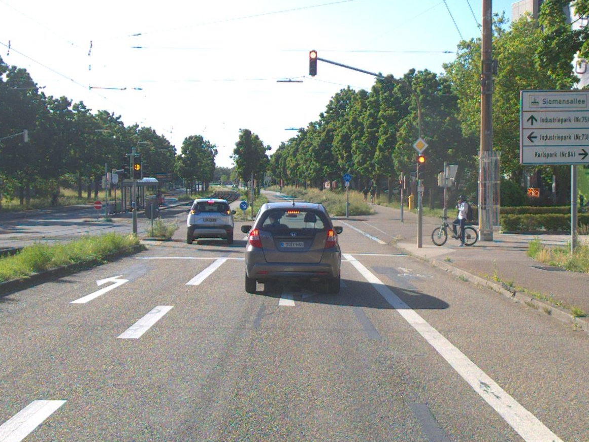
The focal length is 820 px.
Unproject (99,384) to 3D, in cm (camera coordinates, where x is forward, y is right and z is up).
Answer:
(693, -163, -131)

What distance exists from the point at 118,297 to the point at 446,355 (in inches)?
256

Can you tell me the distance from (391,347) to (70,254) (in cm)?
1152

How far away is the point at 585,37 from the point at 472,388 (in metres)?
17.5

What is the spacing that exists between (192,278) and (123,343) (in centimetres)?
762

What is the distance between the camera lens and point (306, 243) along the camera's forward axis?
13815 mm

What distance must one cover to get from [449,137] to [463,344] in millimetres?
55787

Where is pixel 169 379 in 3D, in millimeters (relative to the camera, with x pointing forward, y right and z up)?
(7164, -1086, -1308)

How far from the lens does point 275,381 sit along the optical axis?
7084 millimetres

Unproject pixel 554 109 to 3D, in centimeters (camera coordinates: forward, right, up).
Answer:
(2061, 658, 268)

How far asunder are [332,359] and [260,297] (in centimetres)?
548

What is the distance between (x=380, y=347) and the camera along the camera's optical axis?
8.79m

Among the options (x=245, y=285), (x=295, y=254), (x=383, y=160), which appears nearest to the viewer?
(x=295, y=254)

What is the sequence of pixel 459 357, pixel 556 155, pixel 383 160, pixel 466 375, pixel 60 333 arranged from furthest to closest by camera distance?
pixel 383 160
pixel 556 155
pixel 60 333
pixel 459 357
pixel 466 375

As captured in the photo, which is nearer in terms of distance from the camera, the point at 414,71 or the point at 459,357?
the point at 459,357

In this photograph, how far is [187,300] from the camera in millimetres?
12851

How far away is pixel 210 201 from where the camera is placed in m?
29.7

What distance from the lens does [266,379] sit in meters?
7.21

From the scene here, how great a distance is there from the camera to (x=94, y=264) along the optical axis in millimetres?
19592

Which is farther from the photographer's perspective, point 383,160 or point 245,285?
point 383,160

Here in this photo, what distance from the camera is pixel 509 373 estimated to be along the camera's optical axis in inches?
298

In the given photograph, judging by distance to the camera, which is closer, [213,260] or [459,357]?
[459,357]

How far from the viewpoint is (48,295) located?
13.6m
